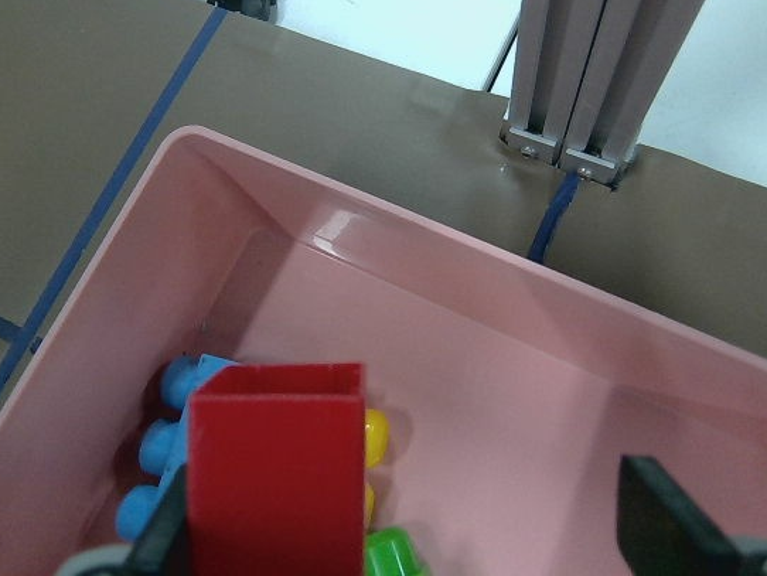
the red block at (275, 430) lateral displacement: left: 2.8 centimetres
